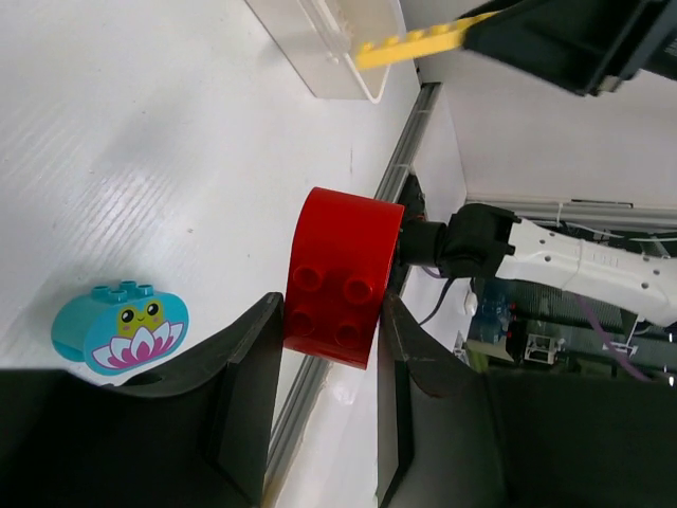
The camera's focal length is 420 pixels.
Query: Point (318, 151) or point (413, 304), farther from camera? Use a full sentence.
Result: Of the two, point (318, 151) and point (413, 304), the farther is point (413, 304).
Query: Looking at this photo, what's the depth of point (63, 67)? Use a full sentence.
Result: From the look of it, point (63, 67) is 20.7 centimeters from the camera.
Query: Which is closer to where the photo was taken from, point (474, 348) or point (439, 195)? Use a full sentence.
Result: Out of point (474, 348) and point (439, 195), closest to the camera is point (439, 195).
